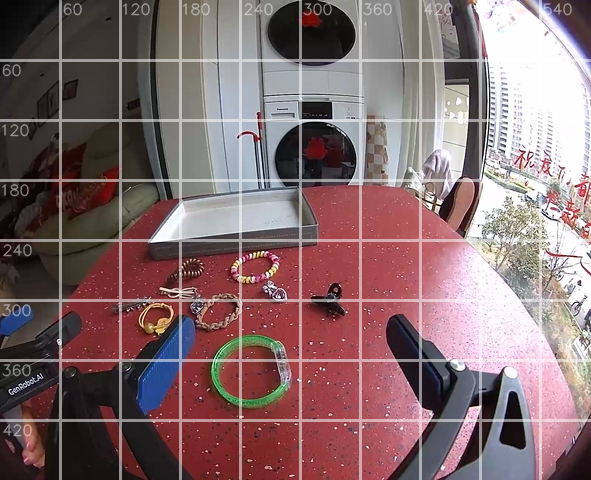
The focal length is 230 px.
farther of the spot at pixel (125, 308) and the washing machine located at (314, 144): washing machine located at (314, 144)
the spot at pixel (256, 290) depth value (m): 0.287
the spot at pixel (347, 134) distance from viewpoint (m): 1.190
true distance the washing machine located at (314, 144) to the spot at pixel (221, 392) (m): 1.327
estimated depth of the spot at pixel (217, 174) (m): 1.158
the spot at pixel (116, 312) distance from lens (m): 0.244
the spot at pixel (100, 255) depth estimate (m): 0.873
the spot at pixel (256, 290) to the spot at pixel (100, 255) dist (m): 1.099
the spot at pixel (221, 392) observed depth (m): 0.160
